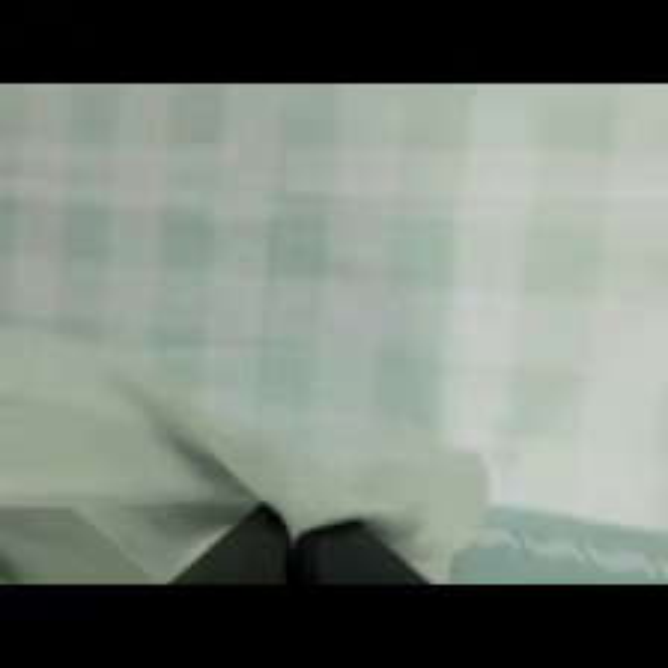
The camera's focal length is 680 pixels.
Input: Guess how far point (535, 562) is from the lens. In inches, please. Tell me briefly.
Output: The range from the camera to point (535, 562) is 15.6 inches.
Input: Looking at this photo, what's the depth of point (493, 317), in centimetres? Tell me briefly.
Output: Measured from the camera, point (493, 317) is 40.7 centimetres away.
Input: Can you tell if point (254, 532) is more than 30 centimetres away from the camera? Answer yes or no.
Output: no
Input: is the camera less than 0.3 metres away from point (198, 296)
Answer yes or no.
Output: no
